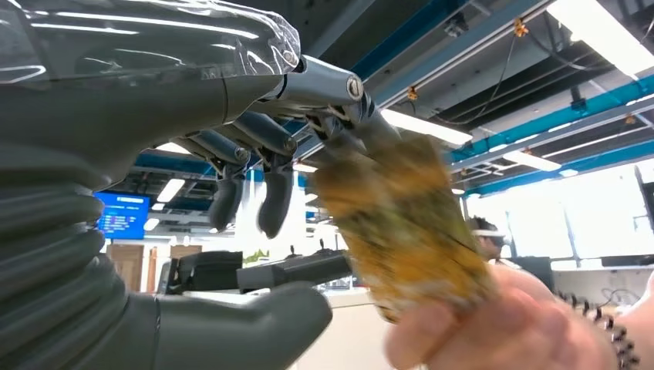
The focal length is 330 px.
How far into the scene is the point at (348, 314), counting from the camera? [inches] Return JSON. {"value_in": 17}
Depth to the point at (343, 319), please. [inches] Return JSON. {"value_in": 17}
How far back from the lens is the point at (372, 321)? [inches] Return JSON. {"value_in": 17}
